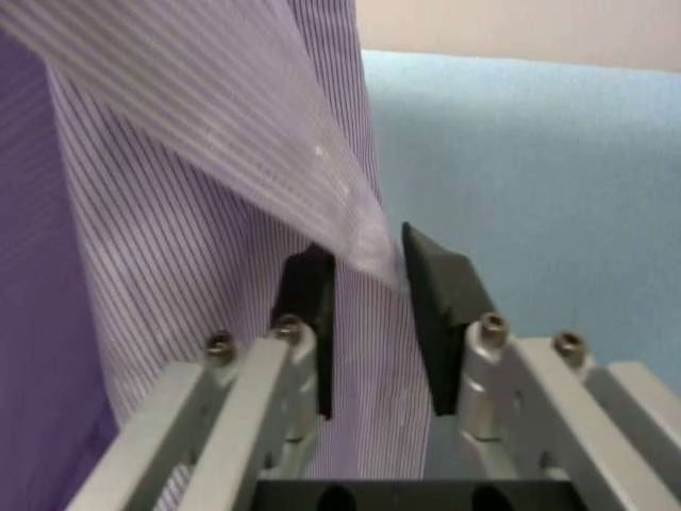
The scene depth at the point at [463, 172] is 0.455 m.
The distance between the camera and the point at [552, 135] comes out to 0.404 m.
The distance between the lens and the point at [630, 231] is 0.387 m.
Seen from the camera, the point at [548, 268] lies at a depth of 0.438 m.
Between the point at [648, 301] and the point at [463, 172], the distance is 0.237 m.
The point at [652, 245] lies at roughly 0.380 m from the camera.
